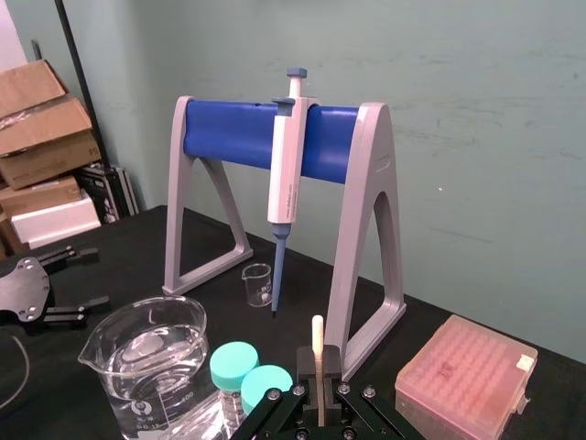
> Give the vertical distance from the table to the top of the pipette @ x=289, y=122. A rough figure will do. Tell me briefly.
The top of the pipette @ x=289, y=122 is 11 inches above the table.
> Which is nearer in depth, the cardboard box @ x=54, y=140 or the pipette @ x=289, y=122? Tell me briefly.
For the cardboard box @ x=54, y=140 versus the pipette @ x=289, y=122, closer to the camera is the pipette.
